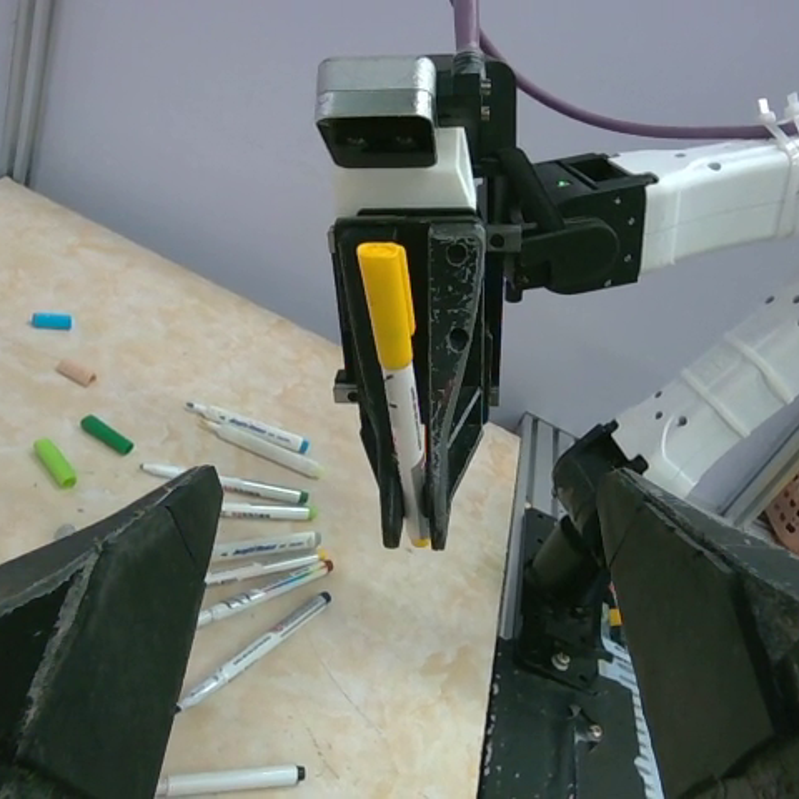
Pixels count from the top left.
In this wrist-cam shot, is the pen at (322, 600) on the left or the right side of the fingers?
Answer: Left
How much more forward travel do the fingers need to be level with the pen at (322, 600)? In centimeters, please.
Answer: 10.0 centimeters
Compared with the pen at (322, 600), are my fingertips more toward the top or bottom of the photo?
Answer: Top
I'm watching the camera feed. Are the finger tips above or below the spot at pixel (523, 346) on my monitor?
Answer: Below
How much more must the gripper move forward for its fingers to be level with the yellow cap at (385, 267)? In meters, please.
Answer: 0.063 meters
